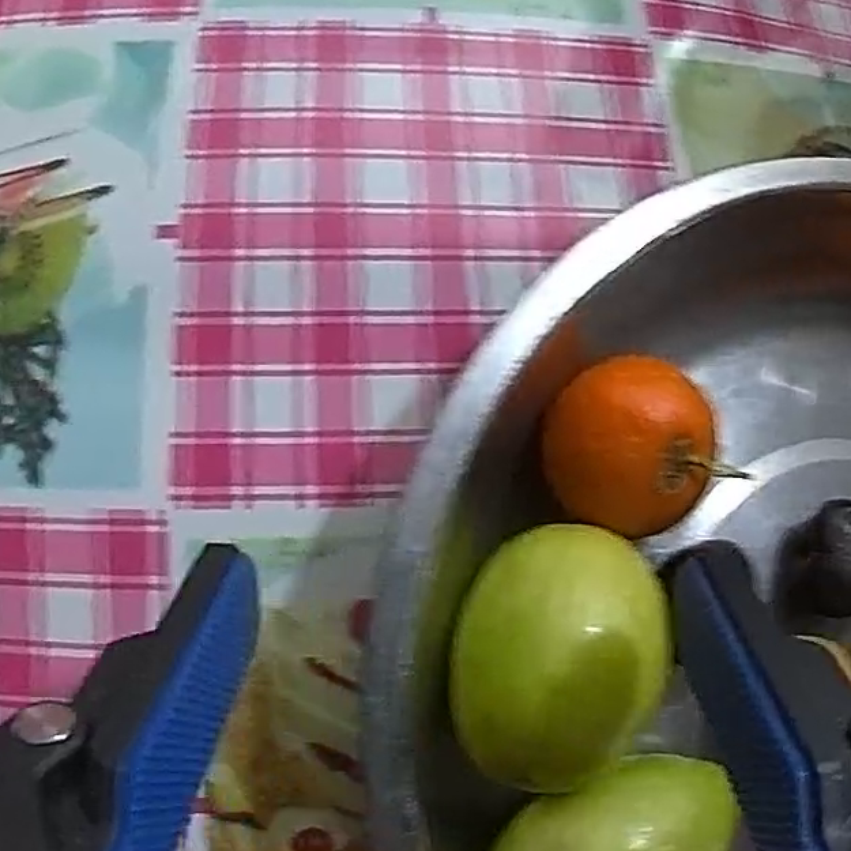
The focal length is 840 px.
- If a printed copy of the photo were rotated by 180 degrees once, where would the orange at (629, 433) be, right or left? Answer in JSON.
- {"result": "left"}
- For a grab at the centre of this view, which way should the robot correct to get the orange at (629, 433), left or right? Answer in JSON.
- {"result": "right"}
